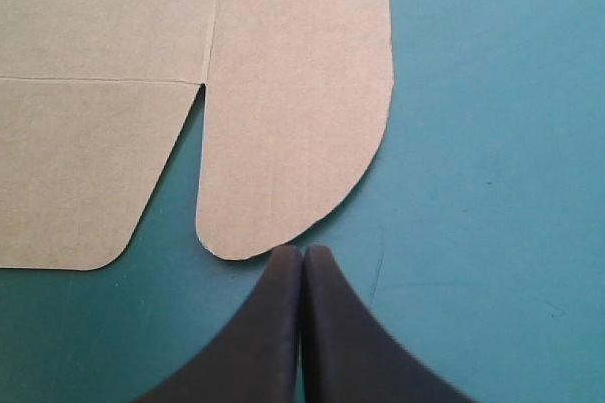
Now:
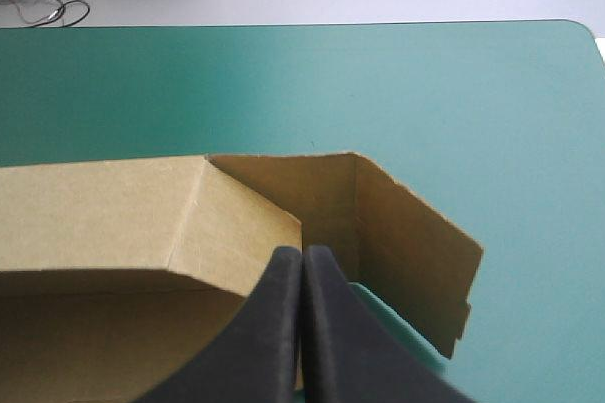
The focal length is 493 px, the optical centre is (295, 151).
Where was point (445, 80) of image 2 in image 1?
out of view
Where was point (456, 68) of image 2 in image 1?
out of view
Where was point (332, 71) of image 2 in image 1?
out of view
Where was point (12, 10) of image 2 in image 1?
out of view
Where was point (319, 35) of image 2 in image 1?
out of view
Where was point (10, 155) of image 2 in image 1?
out of view
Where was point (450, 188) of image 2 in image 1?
out of view
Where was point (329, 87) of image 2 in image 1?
out of view
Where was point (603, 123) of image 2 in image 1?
out of view
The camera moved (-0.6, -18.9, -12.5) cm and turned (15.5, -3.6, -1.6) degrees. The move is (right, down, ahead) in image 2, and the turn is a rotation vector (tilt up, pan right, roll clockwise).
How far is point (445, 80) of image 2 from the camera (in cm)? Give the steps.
Match in image 1: out of view, so can't triangulate
Depth ~ 60.1 cm
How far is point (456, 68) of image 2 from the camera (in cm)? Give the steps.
Match in image 1: out of view, so can't triangulate
Depth ~ 61.3 cm
